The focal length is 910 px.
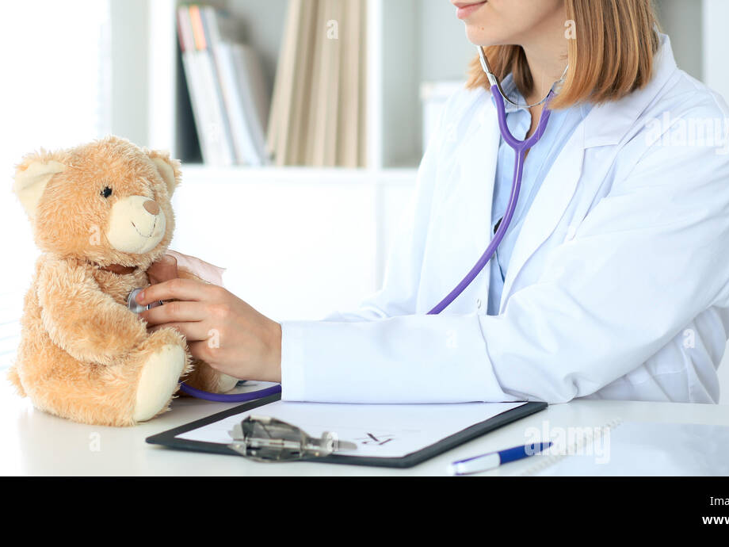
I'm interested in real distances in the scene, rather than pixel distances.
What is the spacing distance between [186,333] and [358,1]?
1614mm

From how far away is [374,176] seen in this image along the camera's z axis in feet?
7.53

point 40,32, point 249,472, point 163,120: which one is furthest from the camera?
point 163,120

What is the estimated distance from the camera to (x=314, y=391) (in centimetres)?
93

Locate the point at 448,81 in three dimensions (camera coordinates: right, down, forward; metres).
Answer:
(0.22, -0.52, 2.46)

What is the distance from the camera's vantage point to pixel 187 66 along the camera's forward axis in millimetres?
2390

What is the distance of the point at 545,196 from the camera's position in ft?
3.85

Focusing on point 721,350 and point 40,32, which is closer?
point 721,350

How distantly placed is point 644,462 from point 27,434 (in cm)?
54

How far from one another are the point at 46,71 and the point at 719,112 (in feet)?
5.02

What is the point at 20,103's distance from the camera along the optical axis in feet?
6.51

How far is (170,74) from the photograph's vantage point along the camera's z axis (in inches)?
95.0

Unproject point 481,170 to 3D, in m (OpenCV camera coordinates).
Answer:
(0.17, -0.15, 1.31)

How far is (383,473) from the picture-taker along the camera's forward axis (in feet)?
2.31

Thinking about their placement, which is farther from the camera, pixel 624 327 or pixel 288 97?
pixel 288 97

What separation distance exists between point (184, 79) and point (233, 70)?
20cm

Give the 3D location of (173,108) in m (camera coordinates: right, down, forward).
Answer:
(-0.51, -0.44, 2.42)

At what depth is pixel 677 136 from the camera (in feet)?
3.61

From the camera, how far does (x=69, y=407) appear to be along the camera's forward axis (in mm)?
843

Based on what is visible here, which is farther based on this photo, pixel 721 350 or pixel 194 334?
pixel 721 350

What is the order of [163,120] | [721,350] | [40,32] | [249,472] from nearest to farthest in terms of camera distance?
[249,472]
[721,350]
[40,32]
[163,120]

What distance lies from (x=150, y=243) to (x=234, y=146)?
1.59m

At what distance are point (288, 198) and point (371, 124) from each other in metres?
0.28
